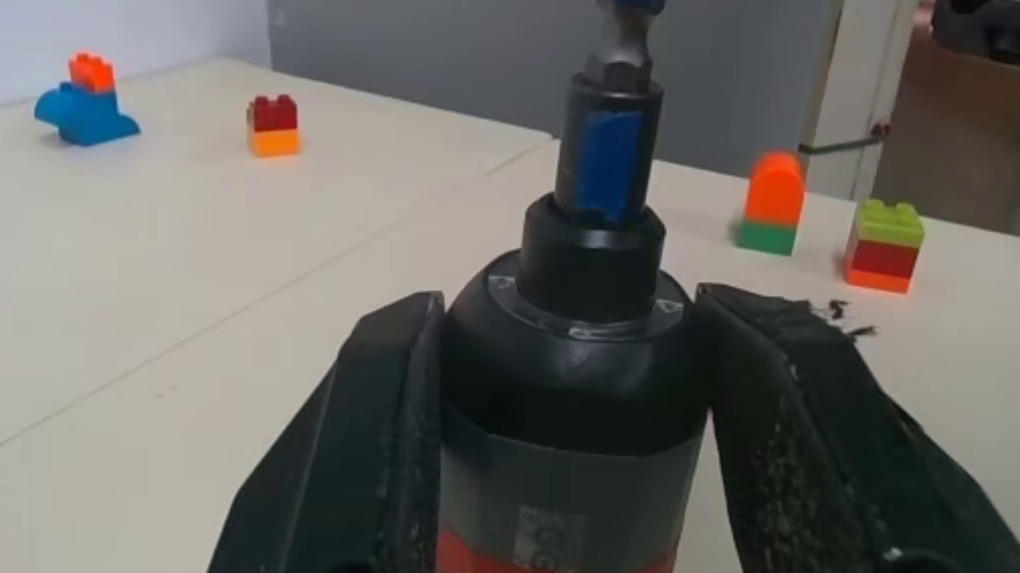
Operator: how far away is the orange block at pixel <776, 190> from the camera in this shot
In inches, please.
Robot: roughly 18.4 inches
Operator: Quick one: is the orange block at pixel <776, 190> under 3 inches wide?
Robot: yes
